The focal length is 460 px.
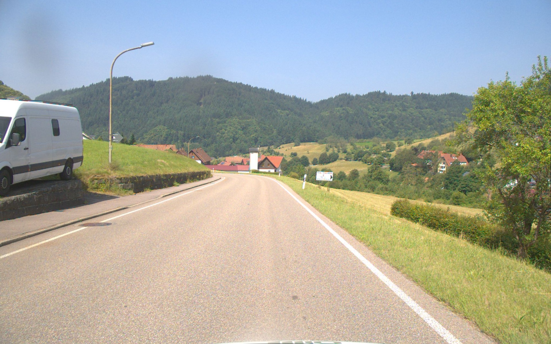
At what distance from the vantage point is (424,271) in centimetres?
660

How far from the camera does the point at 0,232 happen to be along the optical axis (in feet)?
32.5

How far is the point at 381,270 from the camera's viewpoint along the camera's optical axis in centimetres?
701

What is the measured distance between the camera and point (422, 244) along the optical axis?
336 inches

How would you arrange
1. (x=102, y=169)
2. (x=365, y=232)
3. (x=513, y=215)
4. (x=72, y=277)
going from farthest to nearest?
(x=102, y=169) > (x=513, y=215) > (x=365, y=232) > (x=72, y=277)

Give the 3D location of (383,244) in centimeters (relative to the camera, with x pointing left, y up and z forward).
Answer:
(-198, -138, 886)

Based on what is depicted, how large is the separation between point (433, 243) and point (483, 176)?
1047 cm

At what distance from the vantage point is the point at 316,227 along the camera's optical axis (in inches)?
466

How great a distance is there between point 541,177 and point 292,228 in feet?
38.3

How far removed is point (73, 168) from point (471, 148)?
16.8m

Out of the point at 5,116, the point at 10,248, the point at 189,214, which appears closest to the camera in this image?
the point at 10,248

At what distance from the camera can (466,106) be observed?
19480 millimetres

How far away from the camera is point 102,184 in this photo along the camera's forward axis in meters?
21.9

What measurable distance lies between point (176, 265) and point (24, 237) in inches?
186

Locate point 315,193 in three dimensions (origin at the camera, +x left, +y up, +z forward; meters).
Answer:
(-1.93, -1.26, 25.05)

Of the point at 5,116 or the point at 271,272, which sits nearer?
the point at 271,272

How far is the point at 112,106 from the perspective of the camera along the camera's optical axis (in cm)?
2359

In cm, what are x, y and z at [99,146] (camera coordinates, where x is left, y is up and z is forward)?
(1404, 171, 3608)

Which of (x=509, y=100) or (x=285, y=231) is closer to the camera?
(x=285, y=231)

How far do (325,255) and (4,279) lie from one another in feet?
16.1

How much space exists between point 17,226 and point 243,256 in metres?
6.33

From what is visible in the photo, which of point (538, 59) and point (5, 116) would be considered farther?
point (538, 59)

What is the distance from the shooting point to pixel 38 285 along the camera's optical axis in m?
6.01
